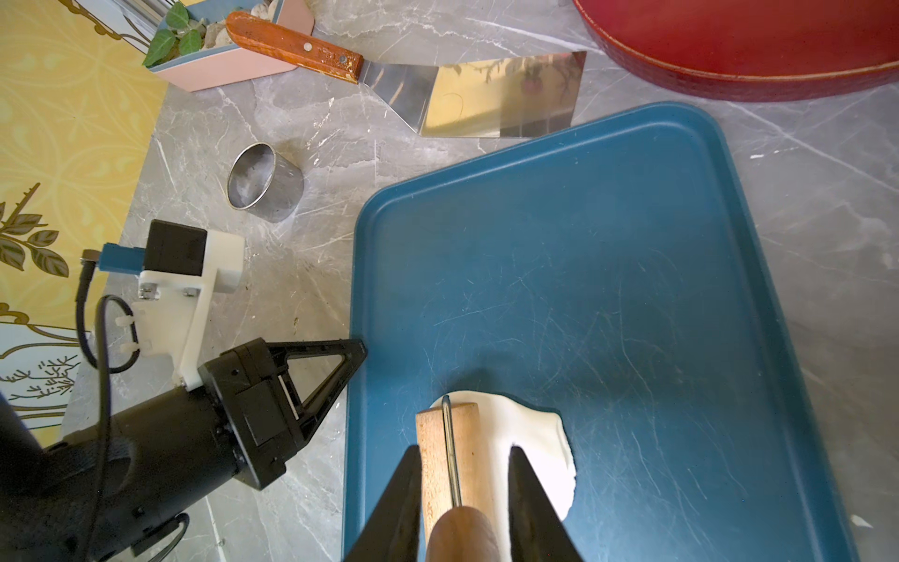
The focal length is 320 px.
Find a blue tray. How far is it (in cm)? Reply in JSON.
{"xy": [633, 268], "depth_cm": 19.1}
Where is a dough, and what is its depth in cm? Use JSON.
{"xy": [534, 439], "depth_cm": 18.9}
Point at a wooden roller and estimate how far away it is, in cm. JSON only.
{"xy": [438, 439], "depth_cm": 17.5}
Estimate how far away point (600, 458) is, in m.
0.176
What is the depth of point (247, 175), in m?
0.322
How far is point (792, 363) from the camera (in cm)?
15.6
